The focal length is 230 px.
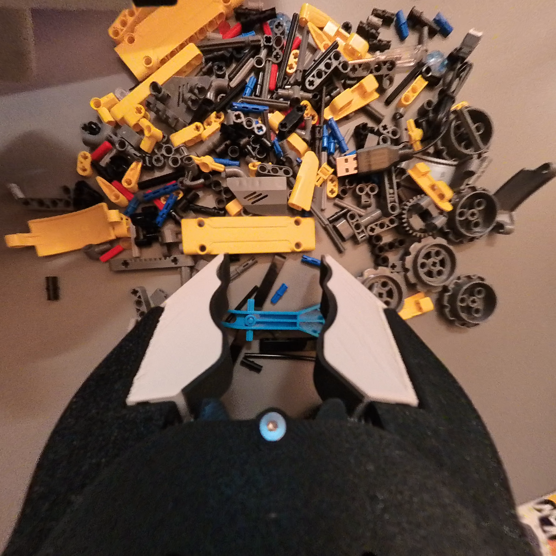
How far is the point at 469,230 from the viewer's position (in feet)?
0.55

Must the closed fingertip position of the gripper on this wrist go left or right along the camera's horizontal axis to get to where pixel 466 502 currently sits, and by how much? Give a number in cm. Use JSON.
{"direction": "right", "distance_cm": 3.4}

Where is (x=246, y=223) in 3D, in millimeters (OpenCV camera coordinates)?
(-21, -37, 156)

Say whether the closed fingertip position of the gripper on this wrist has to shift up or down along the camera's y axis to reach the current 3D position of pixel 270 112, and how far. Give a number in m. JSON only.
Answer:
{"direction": "up", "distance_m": 0.100}

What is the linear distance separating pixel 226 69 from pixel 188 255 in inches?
5.13

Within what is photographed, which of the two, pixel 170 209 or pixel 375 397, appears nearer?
pixel 375 397

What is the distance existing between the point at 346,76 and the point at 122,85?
15.1cm

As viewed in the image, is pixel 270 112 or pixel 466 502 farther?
pixel 270 112

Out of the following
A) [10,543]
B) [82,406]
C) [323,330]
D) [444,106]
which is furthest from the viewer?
[444,106]

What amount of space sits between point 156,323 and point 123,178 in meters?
0.12

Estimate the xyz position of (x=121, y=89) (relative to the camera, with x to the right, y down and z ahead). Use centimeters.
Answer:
(-10.3, -12.4, 15.4)

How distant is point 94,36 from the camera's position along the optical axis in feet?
0.50

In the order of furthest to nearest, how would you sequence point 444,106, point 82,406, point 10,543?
point 444,106 → point 82,406 → point 10,543

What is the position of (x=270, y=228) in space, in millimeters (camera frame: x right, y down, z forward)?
(-5, -34, 158)

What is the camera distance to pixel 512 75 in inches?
6.81

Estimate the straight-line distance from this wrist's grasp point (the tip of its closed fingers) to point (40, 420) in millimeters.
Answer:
202

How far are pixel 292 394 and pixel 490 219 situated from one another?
0.19 meters

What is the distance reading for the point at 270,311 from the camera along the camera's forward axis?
6.70 inches

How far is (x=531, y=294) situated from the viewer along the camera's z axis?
7.23 inches

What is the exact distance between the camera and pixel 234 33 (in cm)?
15.5

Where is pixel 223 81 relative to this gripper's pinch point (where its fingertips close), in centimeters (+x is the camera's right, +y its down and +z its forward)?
(-3.6, -11.4, 0.0)

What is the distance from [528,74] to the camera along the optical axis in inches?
6.83

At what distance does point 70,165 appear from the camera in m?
0.16

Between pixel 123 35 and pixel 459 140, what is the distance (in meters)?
0.23

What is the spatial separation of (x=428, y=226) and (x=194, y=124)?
0.554 feet

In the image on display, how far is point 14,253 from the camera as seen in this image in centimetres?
15.7

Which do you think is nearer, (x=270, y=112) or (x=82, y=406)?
(x=82, y=406)
